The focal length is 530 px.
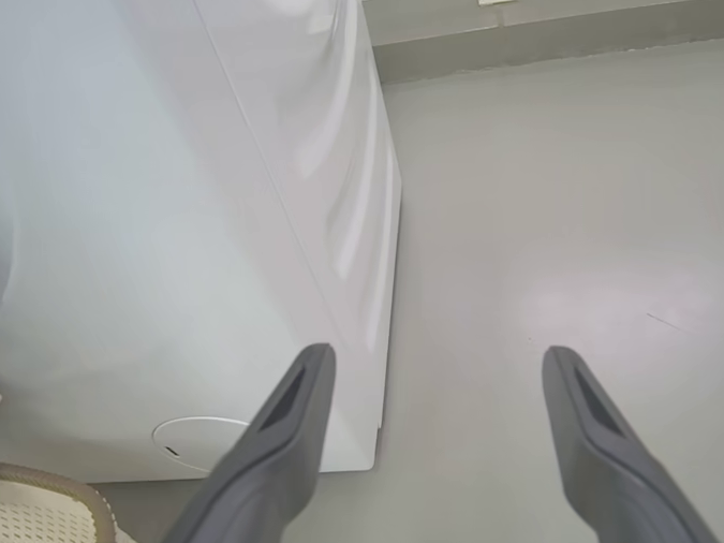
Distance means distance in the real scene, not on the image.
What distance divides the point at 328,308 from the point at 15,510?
29.5cm

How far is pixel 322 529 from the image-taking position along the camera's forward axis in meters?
0.43

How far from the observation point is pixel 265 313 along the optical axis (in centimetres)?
29.5

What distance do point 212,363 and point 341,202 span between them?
160mm

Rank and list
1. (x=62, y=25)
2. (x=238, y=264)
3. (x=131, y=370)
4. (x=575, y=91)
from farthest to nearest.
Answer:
(x=575, y=91) → (x=131, y=370) → (x=238, y=264) → (x=62, y=25)

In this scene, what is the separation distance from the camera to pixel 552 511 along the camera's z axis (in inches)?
15.45

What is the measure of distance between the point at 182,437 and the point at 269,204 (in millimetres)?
227

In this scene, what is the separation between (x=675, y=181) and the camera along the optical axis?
2.036 ft

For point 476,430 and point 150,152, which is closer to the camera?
point 150,152

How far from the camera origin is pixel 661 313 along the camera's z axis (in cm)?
49.6

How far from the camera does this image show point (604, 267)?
557mm

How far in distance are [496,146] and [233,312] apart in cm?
57.0

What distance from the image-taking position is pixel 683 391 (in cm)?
43.3

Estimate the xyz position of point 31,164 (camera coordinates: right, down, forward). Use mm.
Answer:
(-140, -45, 234)

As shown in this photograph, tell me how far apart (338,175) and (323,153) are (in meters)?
0.03

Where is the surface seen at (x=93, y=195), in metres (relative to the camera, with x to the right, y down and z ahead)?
(-0.119, -0.034, 0.244)

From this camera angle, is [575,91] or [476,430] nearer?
[476,430]

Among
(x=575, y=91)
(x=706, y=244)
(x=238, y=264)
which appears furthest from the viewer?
(x=575, y=91)

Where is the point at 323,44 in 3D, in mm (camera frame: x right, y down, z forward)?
(-29, -174, 403)

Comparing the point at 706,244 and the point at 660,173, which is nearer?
the point at 706,244

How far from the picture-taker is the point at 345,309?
40.5 centimetres

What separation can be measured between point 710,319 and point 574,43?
22.90 inches

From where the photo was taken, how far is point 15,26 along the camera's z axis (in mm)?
191
